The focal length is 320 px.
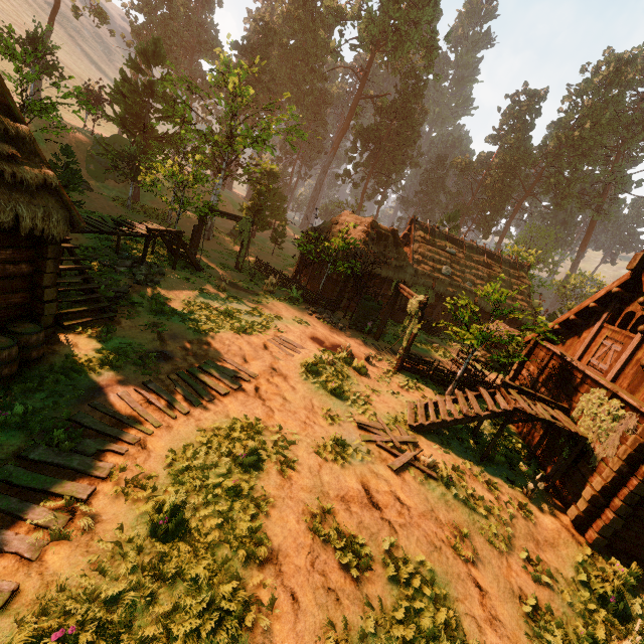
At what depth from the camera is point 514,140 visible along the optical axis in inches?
2244

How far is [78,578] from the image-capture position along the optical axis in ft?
14.3

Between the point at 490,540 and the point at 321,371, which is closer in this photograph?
the point at 490,540

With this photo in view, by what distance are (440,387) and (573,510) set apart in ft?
22.1

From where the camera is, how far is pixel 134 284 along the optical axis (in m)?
13.0

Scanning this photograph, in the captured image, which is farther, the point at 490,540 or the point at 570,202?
the point at 570,202

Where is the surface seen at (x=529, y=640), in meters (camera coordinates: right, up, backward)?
(4.08, -6.26, -6.33)

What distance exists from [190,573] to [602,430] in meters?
11.3

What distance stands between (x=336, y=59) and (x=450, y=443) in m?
55.6

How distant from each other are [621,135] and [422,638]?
77644 millimetres

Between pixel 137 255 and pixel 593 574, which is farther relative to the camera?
pixel 137 255

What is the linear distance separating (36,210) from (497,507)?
43.8 feet

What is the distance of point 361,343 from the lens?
686 inches

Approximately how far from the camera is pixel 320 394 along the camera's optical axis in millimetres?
10953

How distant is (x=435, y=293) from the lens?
2673 cm

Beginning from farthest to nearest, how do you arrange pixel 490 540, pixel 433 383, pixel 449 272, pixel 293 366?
1. pixel 449 272
2. pixel 433 383
3. pixel 293 366
4. pixel 490 540

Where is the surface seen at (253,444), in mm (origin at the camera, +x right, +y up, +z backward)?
(-1553, -2754, -7254)

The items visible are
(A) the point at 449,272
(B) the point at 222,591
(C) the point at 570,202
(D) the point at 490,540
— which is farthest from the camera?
(C) the point at 570,202

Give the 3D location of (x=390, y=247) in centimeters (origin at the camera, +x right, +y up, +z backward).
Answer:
(502, 546, -2345)

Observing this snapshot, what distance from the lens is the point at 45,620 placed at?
3.90m

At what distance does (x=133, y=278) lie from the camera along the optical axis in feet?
43.8

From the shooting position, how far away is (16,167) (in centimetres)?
670

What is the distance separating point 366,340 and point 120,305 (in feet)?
39.1
